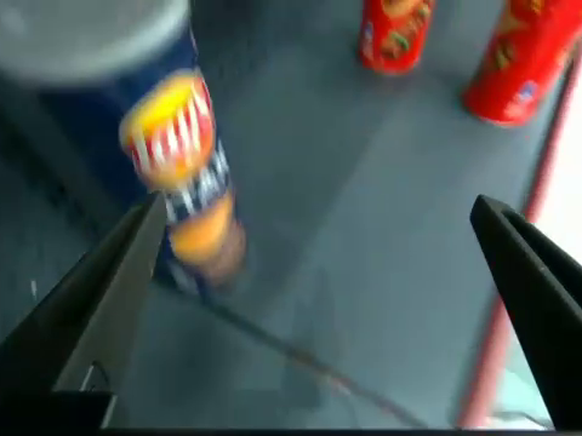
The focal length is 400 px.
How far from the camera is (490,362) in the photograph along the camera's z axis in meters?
0.27

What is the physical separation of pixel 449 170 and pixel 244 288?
210 mm

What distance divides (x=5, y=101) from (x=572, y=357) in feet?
0.89

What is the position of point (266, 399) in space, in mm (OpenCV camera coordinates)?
(-16, 121, 264)

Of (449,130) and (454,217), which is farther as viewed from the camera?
(449,130)

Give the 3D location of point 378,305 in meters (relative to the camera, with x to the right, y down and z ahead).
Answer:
(0.066, 0.065, 0.293)

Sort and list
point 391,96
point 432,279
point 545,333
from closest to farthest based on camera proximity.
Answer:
point 545,333
point 432,279
point 391,96

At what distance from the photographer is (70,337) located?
0.07m

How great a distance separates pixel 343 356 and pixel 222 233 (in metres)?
0.12

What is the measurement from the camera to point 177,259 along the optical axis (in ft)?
0.81

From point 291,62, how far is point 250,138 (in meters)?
0.12

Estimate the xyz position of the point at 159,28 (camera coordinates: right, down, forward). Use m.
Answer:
(-0.047, -0.069, 0.146)

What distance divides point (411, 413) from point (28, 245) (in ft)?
0.92

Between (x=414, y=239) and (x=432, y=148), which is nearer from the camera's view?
(x=414, y=239)

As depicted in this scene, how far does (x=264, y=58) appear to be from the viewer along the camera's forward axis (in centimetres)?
44.9

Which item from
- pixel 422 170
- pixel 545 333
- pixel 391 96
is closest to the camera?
pixel 545 333

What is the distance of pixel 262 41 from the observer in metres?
0.43

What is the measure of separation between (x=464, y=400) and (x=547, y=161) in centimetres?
23.2

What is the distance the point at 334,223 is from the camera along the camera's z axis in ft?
1.10

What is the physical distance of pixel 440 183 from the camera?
0.35m

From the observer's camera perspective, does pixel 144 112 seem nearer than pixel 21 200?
Yes

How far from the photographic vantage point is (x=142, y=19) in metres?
0.15

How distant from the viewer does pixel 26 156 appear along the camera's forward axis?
0.24 metres
